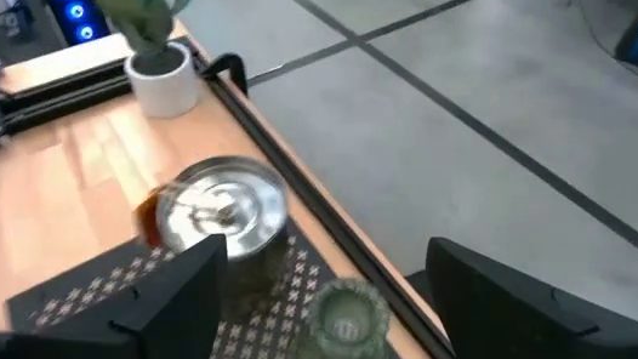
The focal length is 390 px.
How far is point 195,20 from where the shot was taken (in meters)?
2.395

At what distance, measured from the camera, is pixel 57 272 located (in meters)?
0.426

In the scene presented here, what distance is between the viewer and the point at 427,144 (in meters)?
1.773

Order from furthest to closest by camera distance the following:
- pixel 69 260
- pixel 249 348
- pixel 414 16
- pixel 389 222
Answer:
1. pixel 414 16
2. pixel 389 222
3. pixel 69 260
4. pixel 249 348

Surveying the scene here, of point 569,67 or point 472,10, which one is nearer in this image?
point 569,67

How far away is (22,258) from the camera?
0.435 metres

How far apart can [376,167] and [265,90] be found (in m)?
0.721

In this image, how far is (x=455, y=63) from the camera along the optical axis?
7.149 ft

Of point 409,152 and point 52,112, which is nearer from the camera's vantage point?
point 52,112

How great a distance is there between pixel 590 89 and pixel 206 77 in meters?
2.122

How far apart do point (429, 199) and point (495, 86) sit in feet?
2.839

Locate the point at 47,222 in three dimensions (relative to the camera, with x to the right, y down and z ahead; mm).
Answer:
(-339, 54, 467)

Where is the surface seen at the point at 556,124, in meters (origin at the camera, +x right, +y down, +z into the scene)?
(1.093, -0.254, 1.886)

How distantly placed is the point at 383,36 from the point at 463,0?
28.82 inches

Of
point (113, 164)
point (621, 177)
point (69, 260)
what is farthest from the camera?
point (621, 177)

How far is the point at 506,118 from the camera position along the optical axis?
1901 millimetres

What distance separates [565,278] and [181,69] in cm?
140.5

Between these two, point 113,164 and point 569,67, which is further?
point 569,67

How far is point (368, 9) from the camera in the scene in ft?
8.321

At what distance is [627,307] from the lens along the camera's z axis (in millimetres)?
1311

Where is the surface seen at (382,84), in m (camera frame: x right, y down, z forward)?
(0.320, -0.485, 2.040)

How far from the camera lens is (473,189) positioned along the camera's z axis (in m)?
1.617

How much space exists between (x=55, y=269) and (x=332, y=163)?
1312 millimetres
